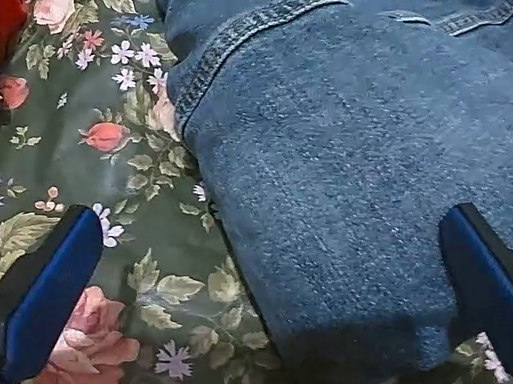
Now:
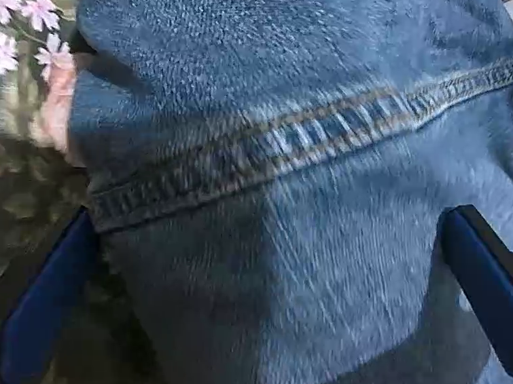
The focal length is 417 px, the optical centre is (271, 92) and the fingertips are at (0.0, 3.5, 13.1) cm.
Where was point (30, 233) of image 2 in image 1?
[145, 178]
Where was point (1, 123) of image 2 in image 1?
[127, 116]
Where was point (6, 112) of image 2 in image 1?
[130, 110]
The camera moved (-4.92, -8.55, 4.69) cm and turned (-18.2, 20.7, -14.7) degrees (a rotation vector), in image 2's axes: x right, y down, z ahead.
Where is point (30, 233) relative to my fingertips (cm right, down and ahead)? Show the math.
Same point in image 1: (145, 178)
Lens distortion: too large to triangulate
Depth by eye ≈ 11.2 cm
Right of the camera ≈ -7.7 cm
Down from the camera ≈ 4.5 cm
From the fingertips = (right, down, depth) − fingertips = (-7.7, 4.5, 11.2) − (0.0, 3.5, 13.1) = (-7.7, 1.0, -1.9) cm
Between the fingers? no
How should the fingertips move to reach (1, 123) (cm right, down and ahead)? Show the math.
Same point in image 1: (127, 116)
Lens distortion: noticeable, but triangulation still works here
With the camera's turn undone = (127, 116) rotated by (18.2, -20.7, 14.7) degrees = (-72, -103)
Shift in y = -103 − 123 = -226 px
Pixels from centre = -103 − 92 = -195 px
Depth = (focal length × move down − pixels from centre × move ahead) ÷ shift = (417 × (-8.55) − (-195) × 4.69) ÷ (-226) = (-3565.35 − (-914.55)) ÷ (-226) = -2650.8 ÷ (-226) = 11.7 cm
Right of the camera ≈ -8.9 cm
Down from the camera ≈ 1.1 cm
From the fingertips = (right, down, depth) − fingertips = (-8.9, 1.1, 11.7) − (0.0, 3.5, 13.1) = (-8.9, -2.4, -1.4) cm
Between the fingers? no
